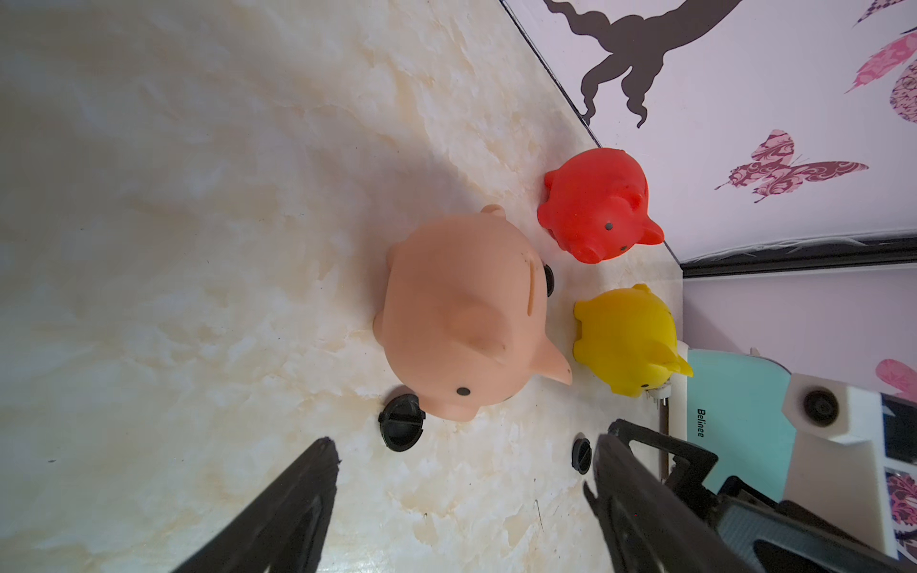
In the end effector's own frame, reaching the red piggy bank at (595, 203) takes a move of 5 inches right, 0 inches up and 10 inches forward.
Measured from the fingertips, the black plug is 6 inches away.
From the fingertips, the distance to the yellow piggy bank at (627, 339) comes to 12 inches.
